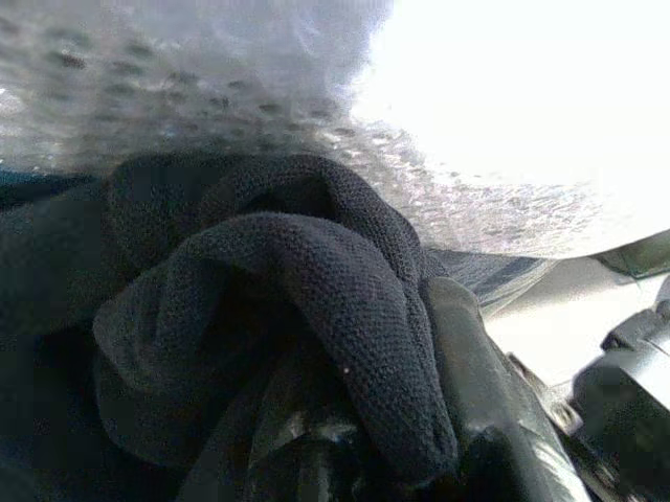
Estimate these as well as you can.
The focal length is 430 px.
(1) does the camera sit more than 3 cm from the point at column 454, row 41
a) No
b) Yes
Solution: b)
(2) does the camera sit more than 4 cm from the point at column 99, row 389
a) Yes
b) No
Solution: a)
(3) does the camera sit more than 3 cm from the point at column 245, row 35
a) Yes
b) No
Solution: a)
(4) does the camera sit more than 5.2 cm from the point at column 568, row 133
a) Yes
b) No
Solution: a)
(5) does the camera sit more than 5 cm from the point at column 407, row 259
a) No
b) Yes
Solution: b)
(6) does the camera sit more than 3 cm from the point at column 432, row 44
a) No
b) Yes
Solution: b)
